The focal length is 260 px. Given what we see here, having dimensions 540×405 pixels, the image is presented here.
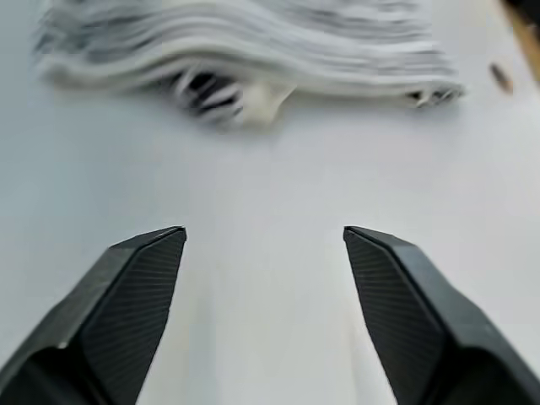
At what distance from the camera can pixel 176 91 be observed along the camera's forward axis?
16.5cm

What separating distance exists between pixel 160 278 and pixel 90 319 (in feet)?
0.102

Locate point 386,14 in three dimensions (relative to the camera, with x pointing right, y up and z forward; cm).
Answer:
(11.2, 19.2, 24.2)

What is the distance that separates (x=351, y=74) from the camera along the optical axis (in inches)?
7.89

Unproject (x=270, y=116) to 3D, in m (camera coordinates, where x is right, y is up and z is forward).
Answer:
(0.002, 0.071, 0.179)

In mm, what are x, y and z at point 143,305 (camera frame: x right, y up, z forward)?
(-35, -24, 72)

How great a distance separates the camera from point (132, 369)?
0.065 m

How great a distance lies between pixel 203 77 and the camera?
0.536 ft

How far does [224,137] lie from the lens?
0.175 metres

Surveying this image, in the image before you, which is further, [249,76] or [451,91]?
[451,91]

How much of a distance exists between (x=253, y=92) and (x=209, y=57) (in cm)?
3.3

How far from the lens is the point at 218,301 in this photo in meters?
0.138

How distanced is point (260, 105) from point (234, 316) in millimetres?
136

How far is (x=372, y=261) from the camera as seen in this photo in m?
0.078

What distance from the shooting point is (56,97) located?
0.150 m

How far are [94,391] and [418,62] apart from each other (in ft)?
1.010

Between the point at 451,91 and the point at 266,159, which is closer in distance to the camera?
the point at 266,159

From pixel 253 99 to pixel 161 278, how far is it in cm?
13.5

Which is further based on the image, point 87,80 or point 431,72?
point 431,72

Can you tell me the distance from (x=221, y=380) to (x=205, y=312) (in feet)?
0.108

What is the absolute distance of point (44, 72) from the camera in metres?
0.149
